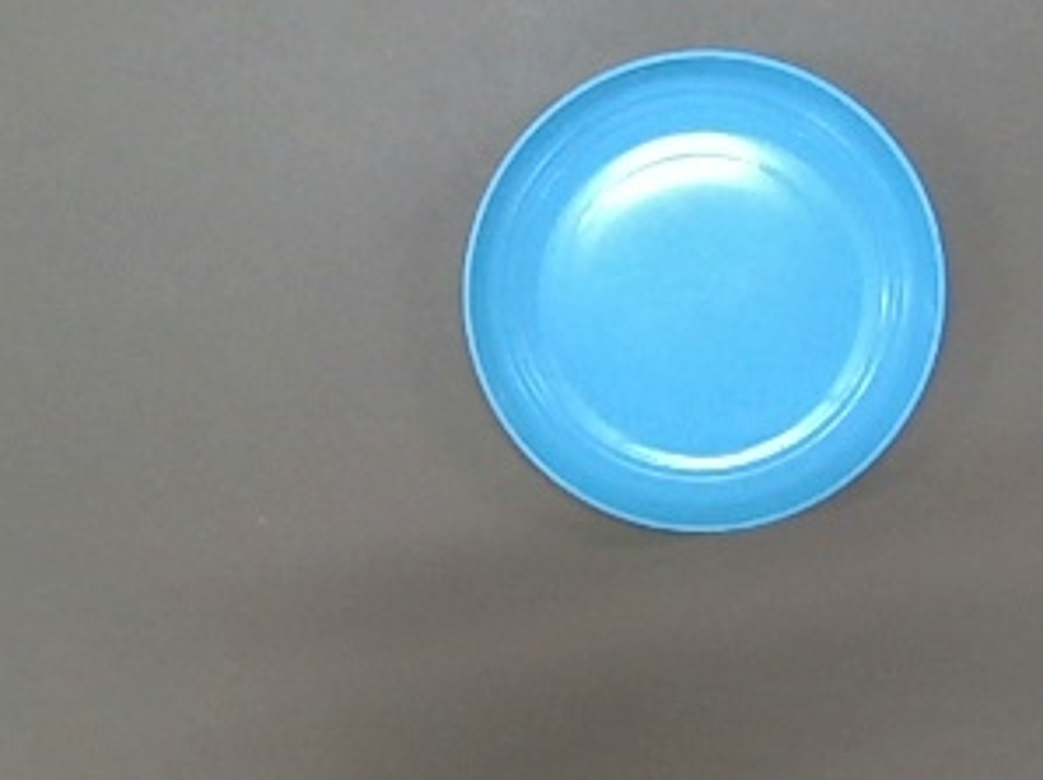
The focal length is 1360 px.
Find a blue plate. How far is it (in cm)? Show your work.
Position in the image: (701, 267)
Opposite edges: (535, 461), (874, 122)
Size in pixels = √((874 - 535)² + (461 - 122)²) = 479 px
Real size ≈ 19.7 cm
Distance from the camera = focal length · real size / size in pixels = 1360 · 19.7 / 479 = 55.9 cm
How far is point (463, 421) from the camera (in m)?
0.590
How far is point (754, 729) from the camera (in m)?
0.607
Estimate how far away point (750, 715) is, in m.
0.606
